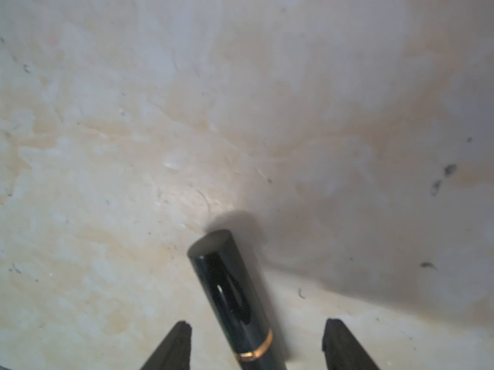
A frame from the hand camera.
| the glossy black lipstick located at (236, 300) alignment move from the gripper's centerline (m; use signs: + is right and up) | (-0.01, 0.01) |
